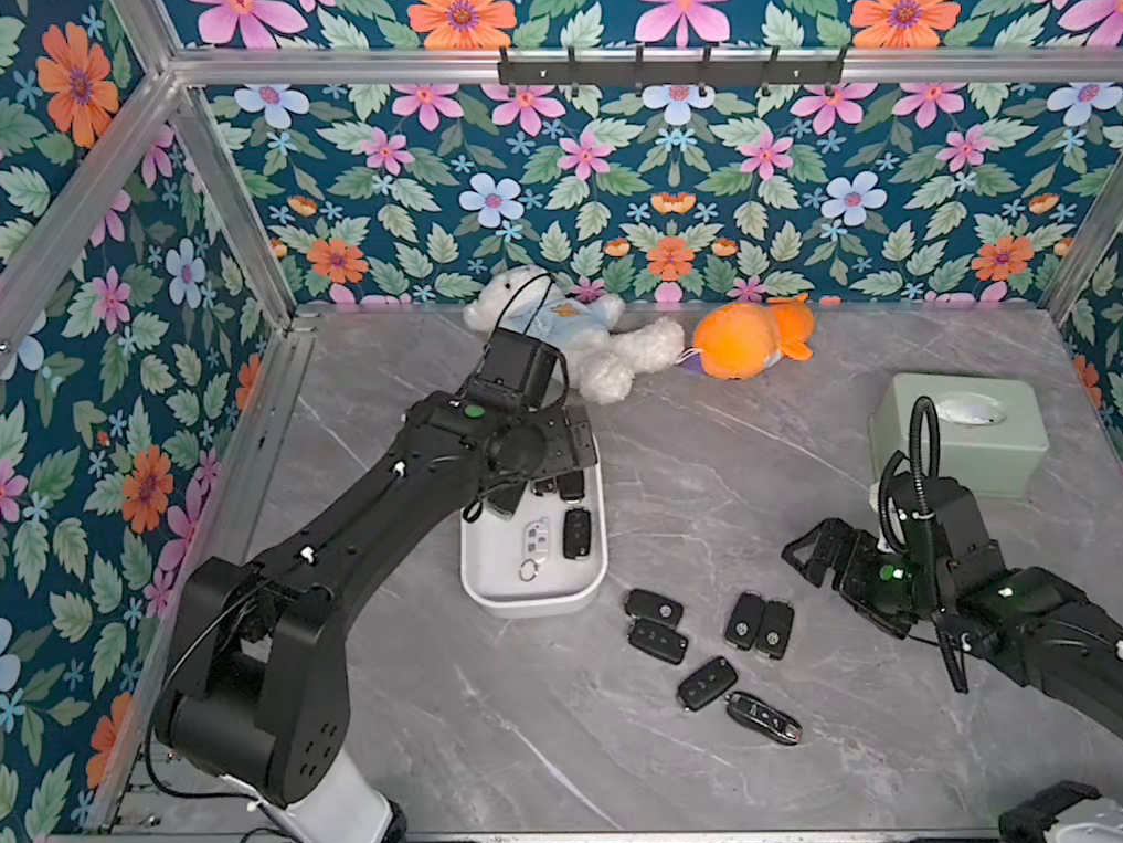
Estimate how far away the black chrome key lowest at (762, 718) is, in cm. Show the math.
Opposite edges: (725, 697), (800, 739)
True span ≈ 8.6 cm
Apparent span = sqrt((800 - 725)^2 + (739 - 697)^2) = 86 px
Focal length ≈ 810 px
Distance from the camera = focal length * true span / apparent span = 810 * 8.6 / 86 = 81.0 cm
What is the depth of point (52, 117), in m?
0.793
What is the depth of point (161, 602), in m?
0.975
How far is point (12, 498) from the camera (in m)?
0.749
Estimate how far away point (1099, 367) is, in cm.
116.3
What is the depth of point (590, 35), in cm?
93.6
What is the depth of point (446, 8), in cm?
90.8
